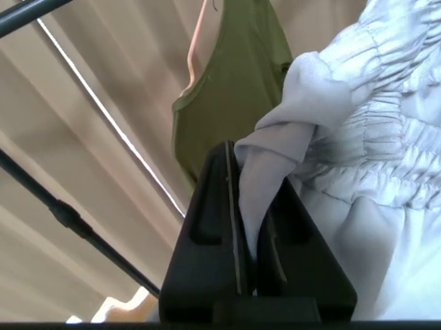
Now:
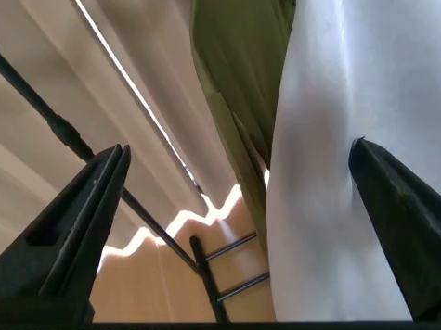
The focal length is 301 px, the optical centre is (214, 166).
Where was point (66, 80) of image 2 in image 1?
[70, 149]
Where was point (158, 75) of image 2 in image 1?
[158, 139]
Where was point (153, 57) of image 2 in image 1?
[154, 124]
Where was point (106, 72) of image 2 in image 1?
[108, 140]
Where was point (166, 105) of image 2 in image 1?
[167, 165]
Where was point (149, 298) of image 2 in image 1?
out of view
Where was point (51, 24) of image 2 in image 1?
[56, 102]
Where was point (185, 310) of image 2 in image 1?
out of view
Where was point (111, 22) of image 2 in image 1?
[113, 96]
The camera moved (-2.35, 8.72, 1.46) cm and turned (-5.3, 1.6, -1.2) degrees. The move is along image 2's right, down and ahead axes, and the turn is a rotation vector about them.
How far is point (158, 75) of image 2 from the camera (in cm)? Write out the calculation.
Match in image 1: (158, 139)
Lens distortion: small
With the camera's turn undone = (158, 139) rotated by (5.3, -1.6, 1.2) degrees = (149, 109)
Parallax in y = 109 - 75 = 34 px
Pixels from centre = 109 - 166 = -57 px
Depth = (focal length · move down - pixels from centre · move ahead) / parallax = (301 · 8.72 - (-57) · 1.46) / 34 = (2624.72 - (-83.22)) / 34 = 2707.94 / 34 = 79.6 cm
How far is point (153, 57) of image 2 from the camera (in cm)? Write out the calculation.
Match in image 1: (154, 124)
Lens distortion: small
With the camera's turn undone = (154, 124) rotated by (5.3, -1.6, 1.2) degrees = (145, 93)
Parallax in y = 93 - 57 = 36 px
Pixels from centre = 93 - 166 = -73 px
Depth = (focal length · move down - pixels from centre · move ahead) / parallax = (301 · 8.72 - (-73) · 1.46) / 36 = (2624.72 - (-106.58)) / 36 = 2731.3 / 36 = 75.9 cm
